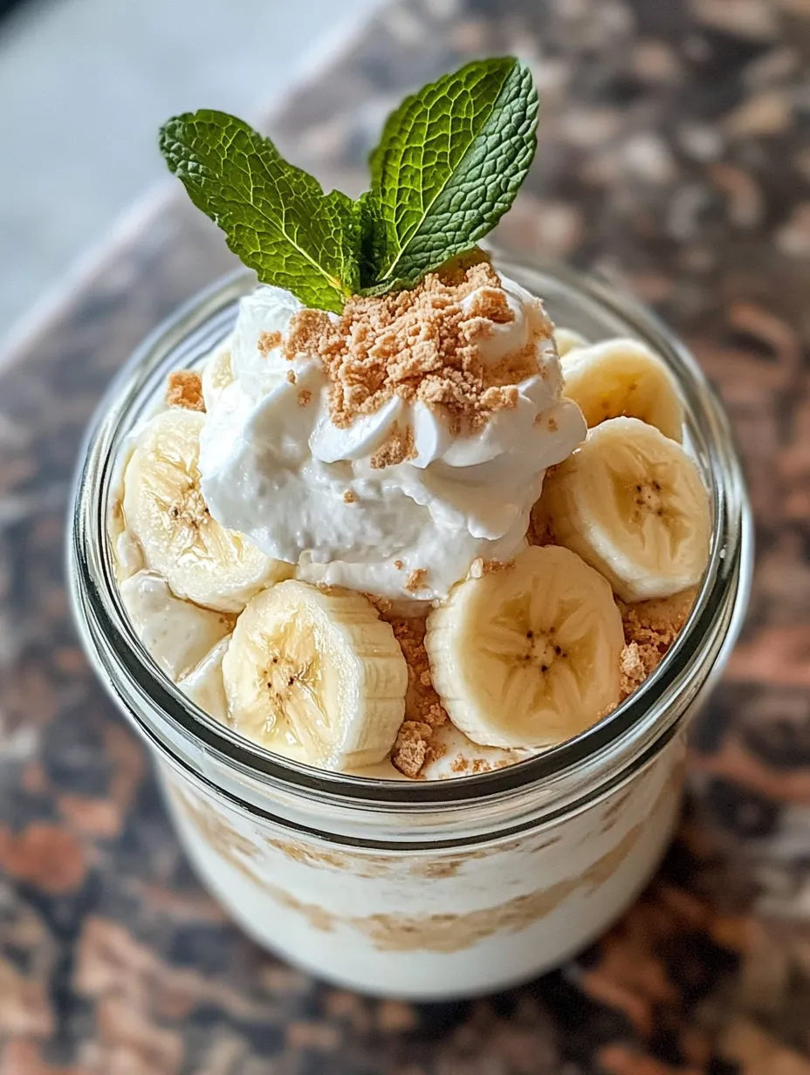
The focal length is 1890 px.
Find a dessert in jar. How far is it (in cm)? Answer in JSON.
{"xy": [407, 562], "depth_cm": 24.6}
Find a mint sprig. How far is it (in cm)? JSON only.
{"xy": [401, 205], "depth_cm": 25.2}
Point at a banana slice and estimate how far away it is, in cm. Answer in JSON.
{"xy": [188, 519], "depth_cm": 25.6}
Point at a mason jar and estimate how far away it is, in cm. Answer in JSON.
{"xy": [450, 834], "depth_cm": 24.2}
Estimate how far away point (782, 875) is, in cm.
31.0
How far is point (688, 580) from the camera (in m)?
0.252
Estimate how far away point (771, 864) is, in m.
0.311
